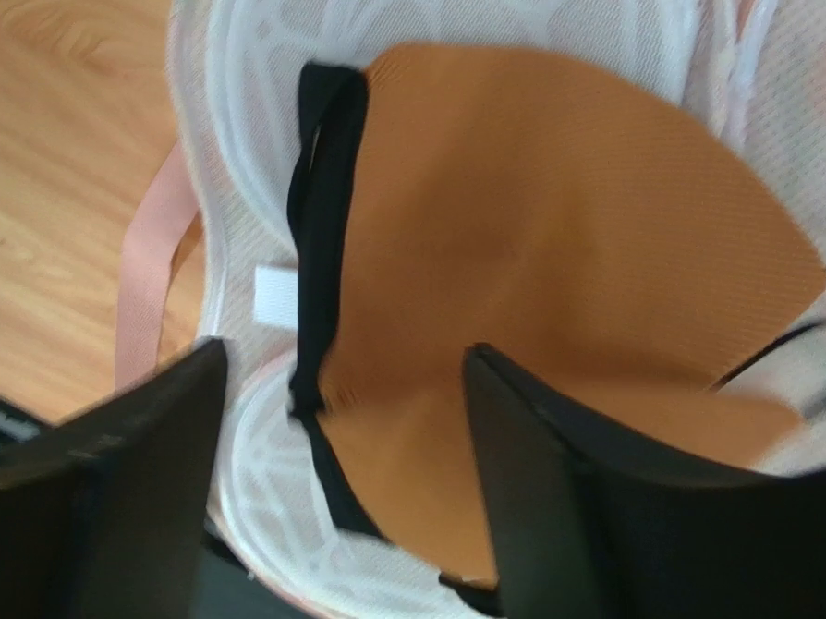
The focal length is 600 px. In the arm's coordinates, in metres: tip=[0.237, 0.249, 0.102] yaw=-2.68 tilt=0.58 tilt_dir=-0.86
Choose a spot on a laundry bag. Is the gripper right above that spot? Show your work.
Laundry bag: pixel (793, 49)
Going straight down, the gripper lands at: (372, 289)
Gap right in the picture ≈ 0.128 m
Gap up in the picture ≈ 0.074 m
Picture right, in the arm's axes = (cos(yaw), sin(yaw)) = (cos(-2.68), sin(-2.68)) = (-0.895, -0.445)
Picture up, in the arm's axes = (-sin(yaw), cos(yaw)) = (0.445, -0.895)
Move = gap right * picture right + gap up * picture up = 0.128 * (-0.895, -0.445) + 0.074 * (0.445, -0.895) = (-0.082, -0.123) m
Target = tip + move = (0.237, 0.249) + (-0.082, -0.123) = (0.155, 0.126) m
Distance to move = sqrt((-0.082)^2 + (-0.123)^2) = 0.148 m
Lined up (within 0.02 m)? 0.148 >= 0.02, so no
